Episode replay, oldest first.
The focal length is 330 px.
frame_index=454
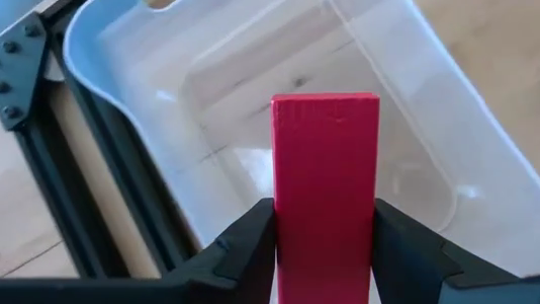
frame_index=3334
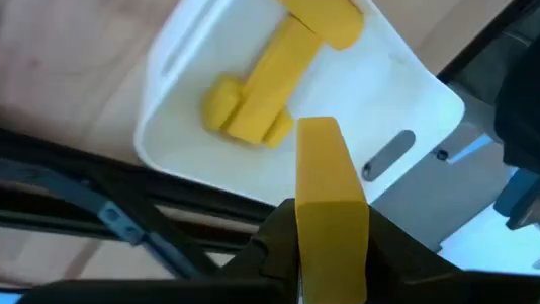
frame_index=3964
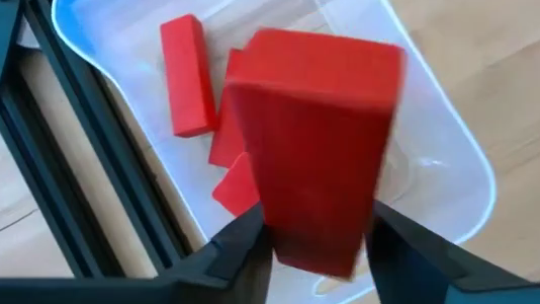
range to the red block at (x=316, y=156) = 2.5 inches
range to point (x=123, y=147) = 9.0 inches
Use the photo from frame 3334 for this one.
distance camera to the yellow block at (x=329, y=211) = 2.7 inches
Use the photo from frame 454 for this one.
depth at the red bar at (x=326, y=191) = 3.6 inches
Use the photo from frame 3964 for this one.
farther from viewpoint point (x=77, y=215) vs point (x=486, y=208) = Point (x=77, y=215)
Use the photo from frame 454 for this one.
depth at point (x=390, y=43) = 7.8 inches
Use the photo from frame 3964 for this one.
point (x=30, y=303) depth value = 1.4 inches
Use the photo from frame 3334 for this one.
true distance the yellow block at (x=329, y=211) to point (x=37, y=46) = 8.3 inches
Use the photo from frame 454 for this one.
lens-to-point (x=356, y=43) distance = 8.0 inches
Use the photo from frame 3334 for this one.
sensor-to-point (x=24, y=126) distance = 9.0 inches
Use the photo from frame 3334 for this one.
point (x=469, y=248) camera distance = 87.4 inches
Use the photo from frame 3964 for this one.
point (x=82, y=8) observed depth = 9.7 inches
